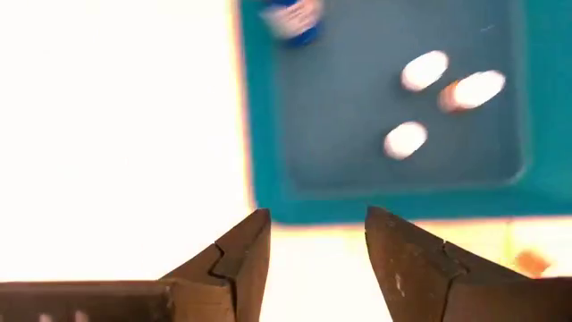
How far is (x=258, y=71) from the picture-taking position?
22.1cm

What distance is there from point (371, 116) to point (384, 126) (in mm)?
12

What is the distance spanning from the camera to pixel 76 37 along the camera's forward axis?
0.244 m

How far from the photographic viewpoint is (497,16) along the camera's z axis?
19.4cm

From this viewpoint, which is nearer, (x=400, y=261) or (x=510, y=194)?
(x=400, y=261)

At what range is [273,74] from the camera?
219 millimetres

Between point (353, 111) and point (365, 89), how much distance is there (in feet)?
0.057

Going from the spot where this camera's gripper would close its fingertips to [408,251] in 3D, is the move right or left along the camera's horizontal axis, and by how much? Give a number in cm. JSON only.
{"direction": "right", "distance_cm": 2.0}

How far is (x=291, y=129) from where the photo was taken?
8.57 inches

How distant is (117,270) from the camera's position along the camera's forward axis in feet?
0.795

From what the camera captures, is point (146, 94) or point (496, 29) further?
point (146, 94)

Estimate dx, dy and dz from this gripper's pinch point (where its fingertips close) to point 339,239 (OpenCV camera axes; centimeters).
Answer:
(2.7, 3.6, 10.4)

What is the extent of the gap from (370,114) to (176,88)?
153mm

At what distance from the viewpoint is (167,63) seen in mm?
233

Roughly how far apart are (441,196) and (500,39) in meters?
0.113

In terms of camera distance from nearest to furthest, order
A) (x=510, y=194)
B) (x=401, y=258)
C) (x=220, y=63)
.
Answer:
(x=401, y=258), (x=510, y=194), (x=220, y=63)

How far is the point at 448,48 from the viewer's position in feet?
0.653

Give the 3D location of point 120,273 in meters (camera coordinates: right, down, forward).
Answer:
(-0.142, 0.092, 0.242)

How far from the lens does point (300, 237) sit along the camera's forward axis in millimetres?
218

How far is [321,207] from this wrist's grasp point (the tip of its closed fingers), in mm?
100

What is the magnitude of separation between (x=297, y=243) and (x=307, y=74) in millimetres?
127

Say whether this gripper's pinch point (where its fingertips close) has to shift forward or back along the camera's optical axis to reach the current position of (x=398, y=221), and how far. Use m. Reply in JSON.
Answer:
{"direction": "back", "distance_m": 0.021}

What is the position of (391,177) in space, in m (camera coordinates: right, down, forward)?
(0.074, 0.010, 0.207)

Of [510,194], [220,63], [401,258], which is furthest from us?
[220,63]

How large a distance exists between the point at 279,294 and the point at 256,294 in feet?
0.507

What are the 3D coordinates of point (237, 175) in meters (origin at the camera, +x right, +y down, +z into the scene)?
(-0.040, 0.009, 0.225)

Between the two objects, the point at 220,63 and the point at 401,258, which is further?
the point at 220,63
